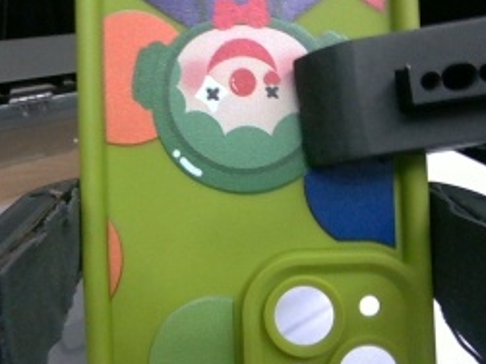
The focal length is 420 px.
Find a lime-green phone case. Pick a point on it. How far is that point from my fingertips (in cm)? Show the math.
Where the fingertips would meet: at (247, 219), depth ≈ 11.4 cm
Lime-green phone case: at (258, 258), depth ≈ 8.4 cm
Ahead = object depth - fingertip depth = 8.4 - 11.4 = -3.0 cm
Right of the fingertips ≈ 0.0 cm
Down from the fingertips ≈ 0.6 cm
Total distance = sqrt(ahead^2 + right^2 + down^2) = sqrt((-3.0)^2 + 0.0^2 + 0.6^2) = 3.1 cm
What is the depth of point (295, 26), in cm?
9.0
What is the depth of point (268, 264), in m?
0.082
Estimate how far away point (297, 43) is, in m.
0.089
